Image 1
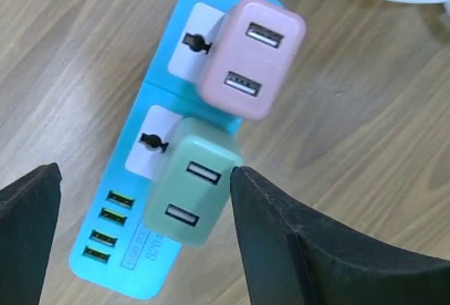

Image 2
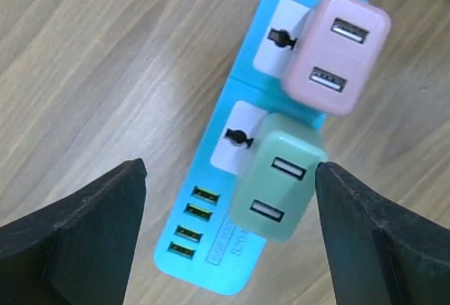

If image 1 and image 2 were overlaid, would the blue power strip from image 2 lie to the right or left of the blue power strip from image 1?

right

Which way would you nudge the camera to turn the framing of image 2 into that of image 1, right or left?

right

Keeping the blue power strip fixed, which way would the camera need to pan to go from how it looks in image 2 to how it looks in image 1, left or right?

right

